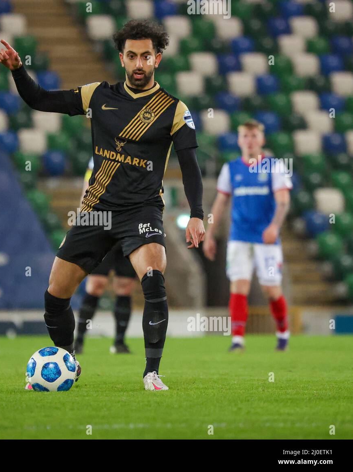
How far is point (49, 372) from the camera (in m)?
5.418
